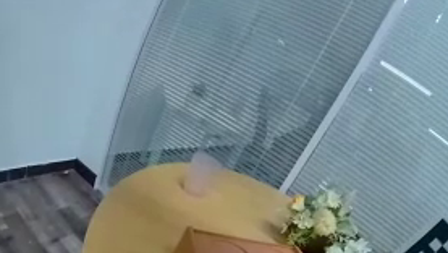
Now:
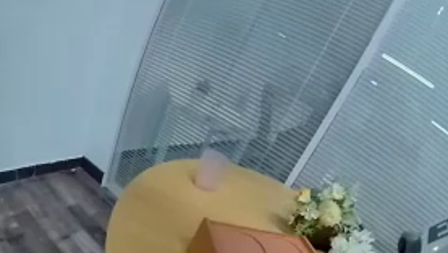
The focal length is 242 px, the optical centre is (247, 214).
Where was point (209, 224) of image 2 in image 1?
[192, 233]
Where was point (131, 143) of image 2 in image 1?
[125, 146]
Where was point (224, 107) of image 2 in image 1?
[219, 111]
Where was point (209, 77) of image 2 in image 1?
[205, 80]
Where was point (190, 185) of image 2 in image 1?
[178, 191]
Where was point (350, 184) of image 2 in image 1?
[346, 191]
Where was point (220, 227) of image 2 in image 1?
[205, 237]
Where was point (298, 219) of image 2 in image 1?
[291, 228]
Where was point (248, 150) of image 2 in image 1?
[243, 155]
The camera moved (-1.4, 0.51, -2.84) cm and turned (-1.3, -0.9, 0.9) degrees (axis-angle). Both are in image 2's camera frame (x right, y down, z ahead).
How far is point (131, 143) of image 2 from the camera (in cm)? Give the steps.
Same point in image 1: (125, 146)
Lens distortion: too large to triangulate
Depth ~ 150.4 cm
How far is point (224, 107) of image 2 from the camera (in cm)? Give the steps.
Same point in image 1: (219, 111)
Lens distortion: too large to triangulate
Depth ~ 120.3 cm
